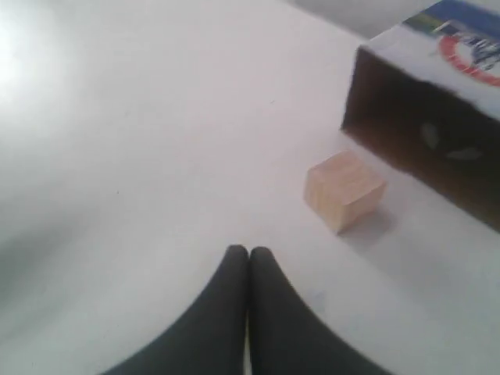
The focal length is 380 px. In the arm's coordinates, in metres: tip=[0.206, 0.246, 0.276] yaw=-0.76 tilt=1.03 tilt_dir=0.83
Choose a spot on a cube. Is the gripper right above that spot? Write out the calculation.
Cube: at (344, 191)
Going straight down, the gripper lands: below the picture
Error right in the picture ≈ 0.100 m
Error up in the picture ≈ 0.188 m
Picture right, in the arm's axes = (cos(yaw), sin(yaw)) = (cos(-0.76), sin(-0.76)) = (0.725, -0.689)
Picture up, in the arm's axes = (-sin(yaw), cos(yaw)) = (0.689, 0.725)
Move = error right × picture right + error up × picture up = 0.100 × (0.725, -0.689) + 0.188 × (0.689, 0.725) = (0.202, 0.067) m
Goal = tip + move = (0.206, 0.246) + (0.202, 0.067) = (0.408, 0.313) m
Length of the move = √(0.202² + 0.067²) = 0.213 m
Lined up (within 0.02 m)? 0.213 ≥ 0.02, so no
